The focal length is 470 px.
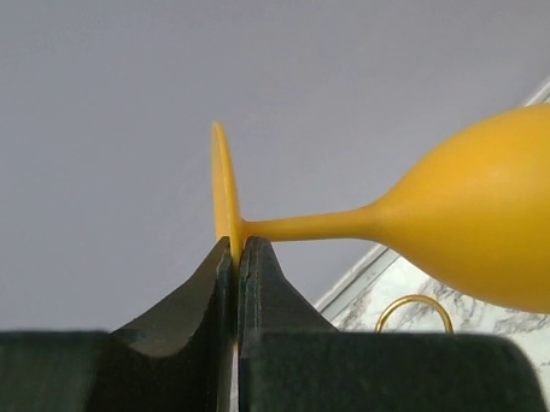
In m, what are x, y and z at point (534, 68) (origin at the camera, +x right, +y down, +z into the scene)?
(0.328, -0.174, 0.592)

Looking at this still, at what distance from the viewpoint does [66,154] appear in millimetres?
478

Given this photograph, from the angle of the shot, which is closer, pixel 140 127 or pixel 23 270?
pixel 140 127

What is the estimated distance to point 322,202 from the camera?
625 millimetres

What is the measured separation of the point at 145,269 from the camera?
603 millimetres

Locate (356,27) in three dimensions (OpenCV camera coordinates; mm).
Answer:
(85, -188, 490)

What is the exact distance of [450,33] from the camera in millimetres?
528

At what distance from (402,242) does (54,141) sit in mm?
411

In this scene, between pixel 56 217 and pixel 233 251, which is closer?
pixel 233 251

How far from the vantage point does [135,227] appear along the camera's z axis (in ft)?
1.833

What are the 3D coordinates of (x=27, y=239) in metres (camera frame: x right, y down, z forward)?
(-0.277, 0.037, 0.522)

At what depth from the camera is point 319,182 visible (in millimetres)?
603

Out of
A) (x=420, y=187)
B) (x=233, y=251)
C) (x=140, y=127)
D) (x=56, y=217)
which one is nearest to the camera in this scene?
(x=233, y=251)

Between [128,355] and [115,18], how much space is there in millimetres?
438

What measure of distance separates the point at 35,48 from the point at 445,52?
0.433 meters

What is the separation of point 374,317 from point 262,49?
391mm

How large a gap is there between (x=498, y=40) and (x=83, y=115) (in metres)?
0.475

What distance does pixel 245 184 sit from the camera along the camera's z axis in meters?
0.570

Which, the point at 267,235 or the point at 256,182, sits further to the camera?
the point at 256,182

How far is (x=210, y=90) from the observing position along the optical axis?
48.4 centimetres

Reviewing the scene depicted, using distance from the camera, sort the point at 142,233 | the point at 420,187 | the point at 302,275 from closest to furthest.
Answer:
the point at 420,187 → the point at 142,233 → the point at 302,275

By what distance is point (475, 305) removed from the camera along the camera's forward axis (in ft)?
1.835

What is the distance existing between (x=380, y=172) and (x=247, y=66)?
0.242 metres
